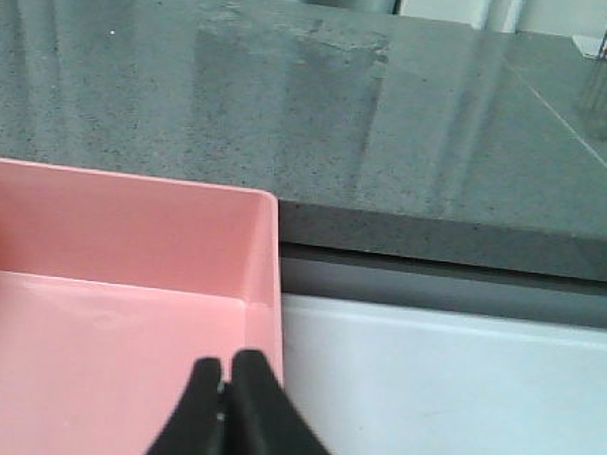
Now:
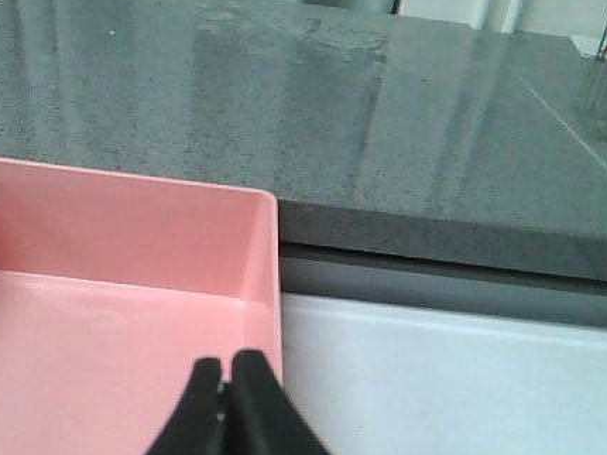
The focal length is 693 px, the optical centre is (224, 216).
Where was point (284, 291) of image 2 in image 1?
[285, 292]
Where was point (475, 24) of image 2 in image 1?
[476, 24]
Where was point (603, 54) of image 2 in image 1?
[604, 54]
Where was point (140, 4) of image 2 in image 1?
[140, 5]
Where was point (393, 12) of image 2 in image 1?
[393, 12]
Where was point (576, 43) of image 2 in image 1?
[578, 43]
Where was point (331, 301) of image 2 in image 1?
[332, 302]
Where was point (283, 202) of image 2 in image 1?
[283, 203]
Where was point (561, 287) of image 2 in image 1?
[562, 288]
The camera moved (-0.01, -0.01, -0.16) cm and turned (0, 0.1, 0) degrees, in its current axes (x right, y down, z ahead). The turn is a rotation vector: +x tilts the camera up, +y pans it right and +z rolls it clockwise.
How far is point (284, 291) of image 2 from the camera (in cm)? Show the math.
Same point in image 1: (285, 292)
Lens distortion: small
Corrected for the turn = (285, 292) rotated by (0, -0.1, 0) degrees = (284, 292)
Shift in y = 292 - 291 = 1 px, too small to triangulate
Estimated depth ≈ 60.8 cm
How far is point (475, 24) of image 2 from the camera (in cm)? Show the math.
Same point in image 1: (476, 24)
Lens distortion: small
Corrected for the turn = (476, 24) rotated by (0, -0.1, 0) degrees = (475, 24)
Shift in x = 475 - 475 = 0 px, too small to triangulate
Estimated depth ≈ 112.8 cm
